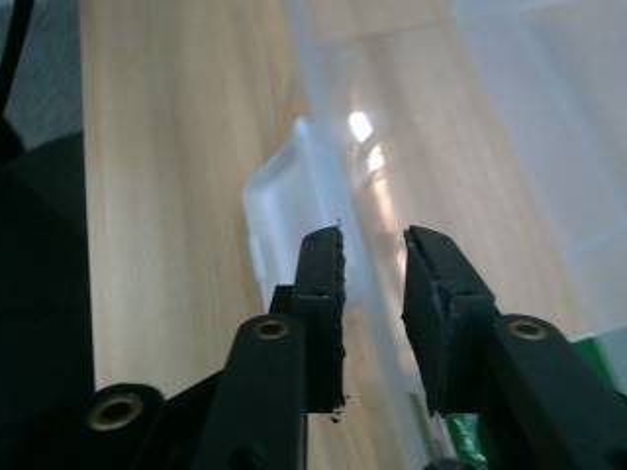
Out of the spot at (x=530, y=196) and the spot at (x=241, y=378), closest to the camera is the spot at (x=241, y=378).
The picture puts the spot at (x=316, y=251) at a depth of 9.4cm.
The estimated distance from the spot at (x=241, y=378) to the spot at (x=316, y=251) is 4.0cm.
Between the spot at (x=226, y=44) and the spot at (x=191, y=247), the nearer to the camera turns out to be the spot at (x=191, y=247).
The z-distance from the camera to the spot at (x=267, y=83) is 27.4cm.
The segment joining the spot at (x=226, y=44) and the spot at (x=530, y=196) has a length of 21.7cm.
